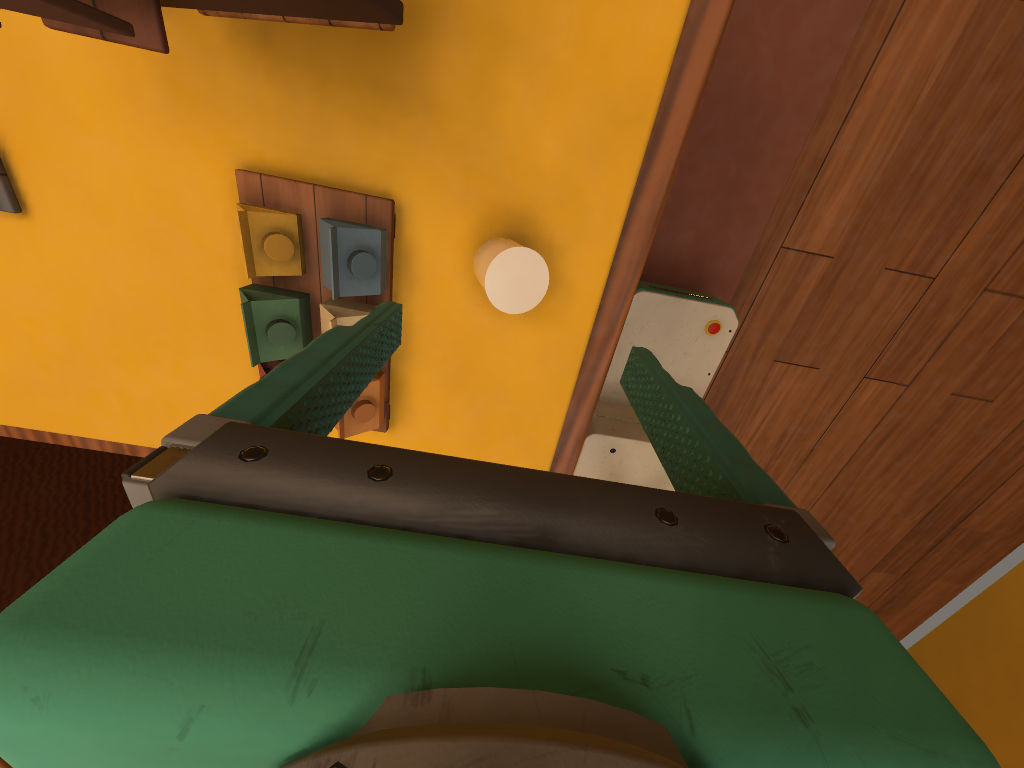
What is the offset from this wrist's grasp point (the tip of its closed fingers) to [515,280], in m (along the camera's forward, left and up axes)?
(0.204, -0.002, 0.095)

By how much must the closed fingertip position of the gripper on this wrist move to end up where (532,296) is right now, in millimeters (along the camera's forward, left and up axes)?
(219, -22, 80)

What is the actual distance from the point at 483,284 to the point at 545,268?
2.91 inches

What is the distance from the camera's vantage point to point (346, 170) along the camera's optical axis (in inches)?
16.81

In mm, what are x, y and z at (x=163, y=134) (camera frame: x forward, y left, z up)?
(415, 398, 285)

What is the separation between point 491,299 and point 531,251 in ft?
0.224

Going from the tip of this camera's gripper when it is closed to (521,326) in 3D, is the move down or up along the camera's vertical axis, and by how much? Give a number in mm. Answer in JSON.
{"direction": "up", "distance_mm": 58}

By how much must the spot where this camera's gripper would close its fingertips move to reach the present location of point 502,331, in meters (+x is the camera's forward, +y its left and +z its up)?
(0.308, 0.016, 0.052)

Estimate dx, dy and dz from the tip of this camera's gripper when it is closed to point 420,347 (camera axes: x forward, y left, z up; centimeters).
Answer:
(32.3, 13.6, 3.1)

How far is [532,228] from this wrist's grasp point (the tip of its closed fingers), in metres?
0.299

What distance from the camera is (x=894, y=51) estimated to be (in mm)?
935

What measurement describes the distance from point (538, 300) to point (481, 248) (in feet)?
0.336

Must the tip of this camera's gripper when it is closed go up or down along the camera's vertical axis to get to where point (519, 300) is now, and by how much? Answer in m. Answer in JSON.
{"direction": "up", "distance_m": 0.075}

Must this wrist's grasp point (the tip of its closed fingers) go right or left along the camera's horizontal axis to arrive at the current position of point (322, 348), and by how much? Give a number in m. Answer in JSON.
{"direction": "left", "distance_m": 0.072}

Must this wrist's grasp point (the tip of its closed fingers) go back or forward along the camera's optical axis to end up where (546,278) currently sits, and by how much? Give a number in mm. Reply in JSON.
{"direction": "forward", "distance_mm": 212}

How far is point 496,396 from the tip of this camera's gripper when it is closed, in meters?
0.362

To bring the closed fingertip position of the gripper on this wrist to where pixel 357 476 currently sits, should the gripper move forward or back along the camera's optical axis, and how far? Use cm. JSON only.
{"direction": "back", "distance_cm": 13.8}

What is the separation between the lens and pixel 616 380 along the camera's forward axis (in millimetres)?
1152

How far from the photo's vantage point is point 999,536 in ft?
5.694

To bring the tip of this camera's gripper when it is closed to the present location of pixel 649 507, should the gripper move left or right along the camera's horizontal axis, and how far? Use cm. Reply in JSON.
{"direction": "right", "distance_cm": 2.7}
